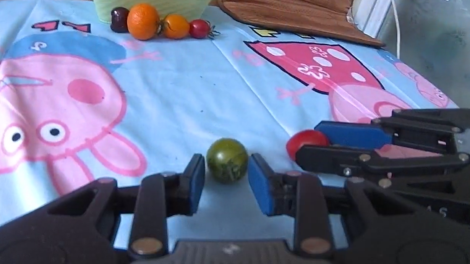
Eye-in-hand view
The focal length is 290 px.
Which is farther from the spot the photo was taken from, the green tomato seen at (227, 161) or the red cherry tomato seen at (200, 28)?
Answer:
The red cherry tomato
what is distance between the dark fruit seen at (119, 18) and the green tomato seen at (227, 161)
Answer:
22.8 centimeters
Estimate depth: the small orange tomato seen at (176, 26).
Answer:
31.3 centimeters
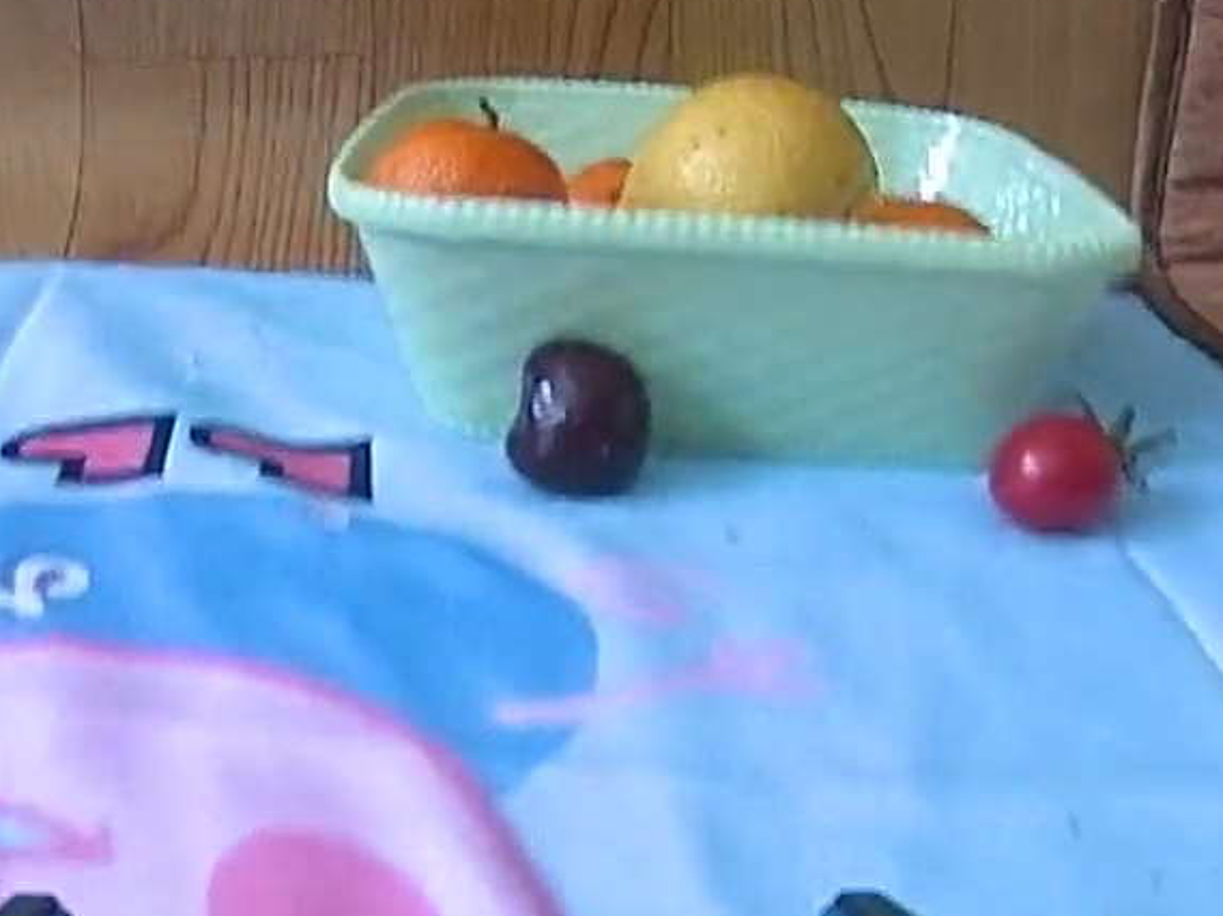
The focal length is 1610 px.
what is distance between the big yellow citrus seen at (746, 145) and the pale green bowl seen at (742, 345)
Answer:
5.2 centimeters
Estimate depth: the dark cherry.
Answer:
30.2 centimeters
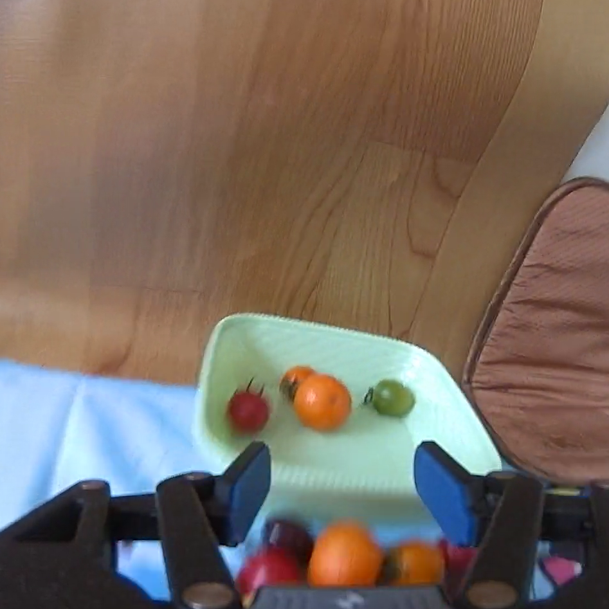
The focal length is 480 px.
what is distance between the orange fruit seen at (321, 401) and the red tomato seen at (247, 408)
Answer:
4.9 centimeters
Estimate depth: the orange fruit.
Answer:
31.3 centimeters
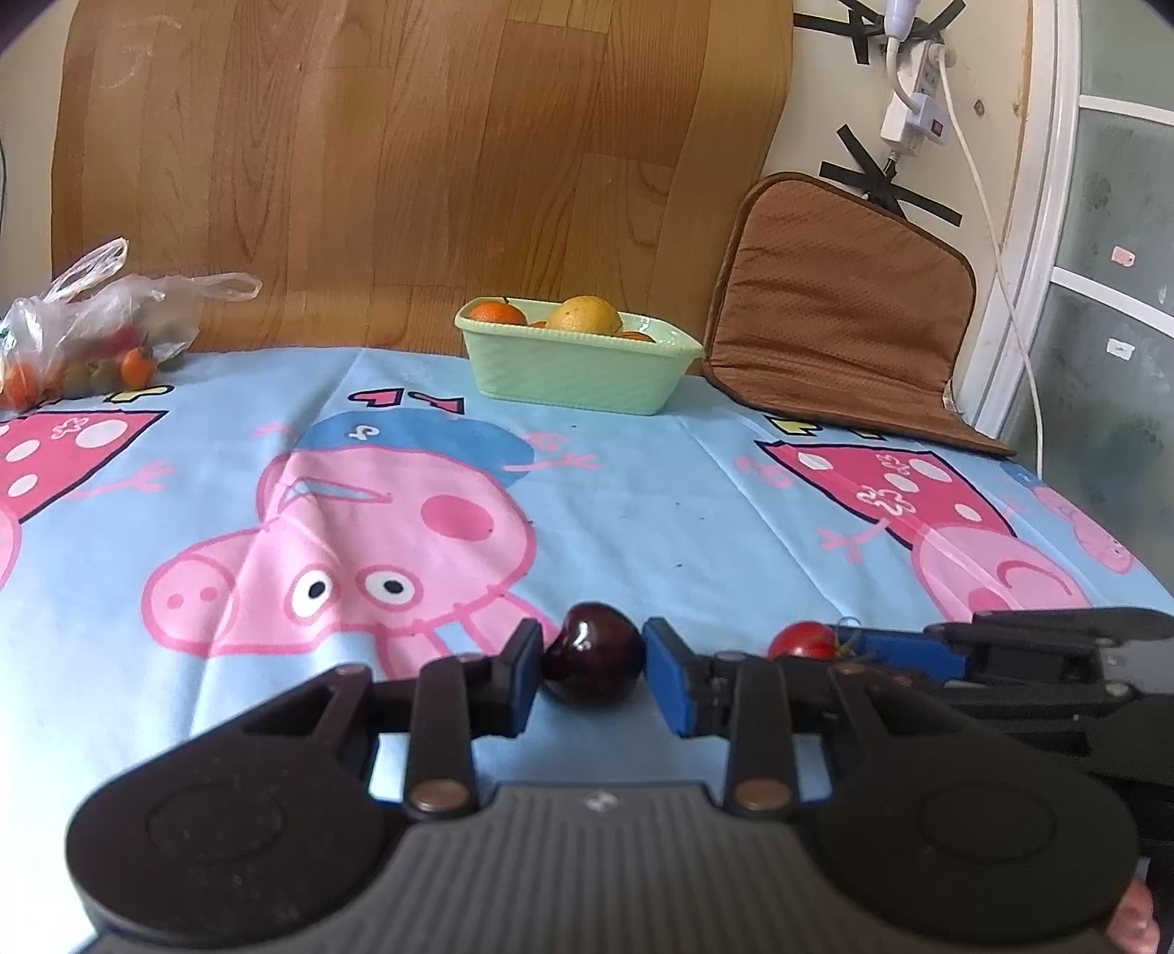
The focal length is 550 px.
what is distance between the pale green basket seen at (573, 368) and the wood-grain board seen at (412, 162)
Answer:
25.8 centimeters
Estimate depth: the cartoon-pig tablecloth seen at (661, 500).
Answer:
27.0 centimeters
